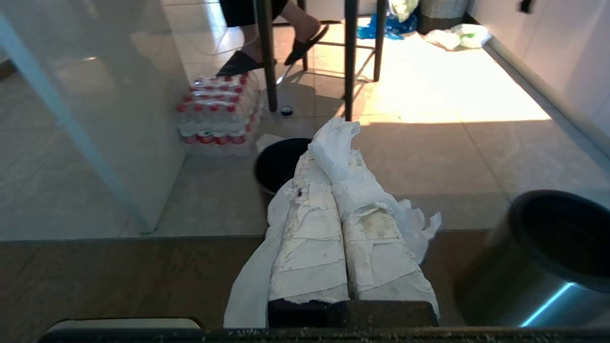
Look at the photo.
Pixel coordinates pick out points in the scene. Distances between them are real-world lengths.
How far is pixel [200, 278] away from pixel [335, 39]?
66.7 inches
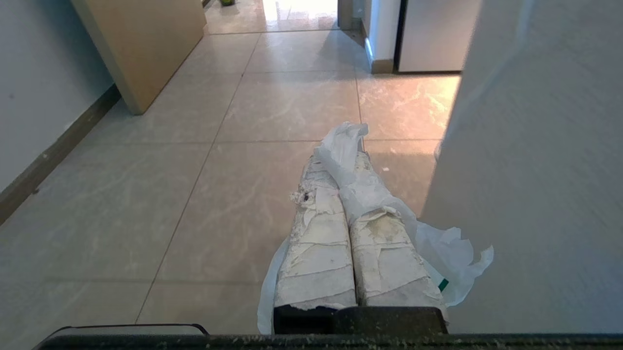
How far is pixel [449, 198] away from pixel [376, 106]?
40.3 inches
